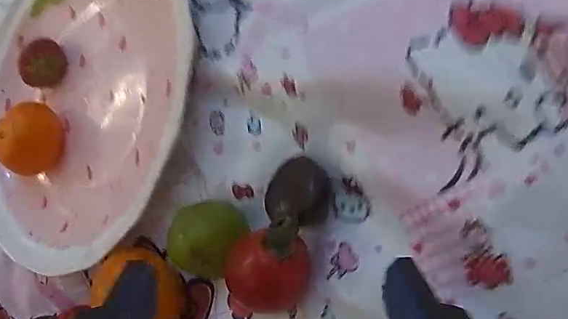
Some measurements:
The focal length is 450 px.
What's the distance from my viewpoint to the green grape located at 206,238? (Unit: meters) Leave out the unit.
0.163
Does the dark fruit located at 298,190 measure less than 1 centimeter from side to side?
Nope
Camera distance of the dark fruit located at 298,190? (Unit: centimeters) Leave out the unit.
15.4
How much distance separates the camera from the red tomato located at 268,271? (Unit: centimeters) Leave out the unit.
14.3
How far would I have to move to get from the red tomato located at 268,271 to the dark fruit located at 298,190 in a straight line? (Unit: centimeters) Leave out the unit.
3.0
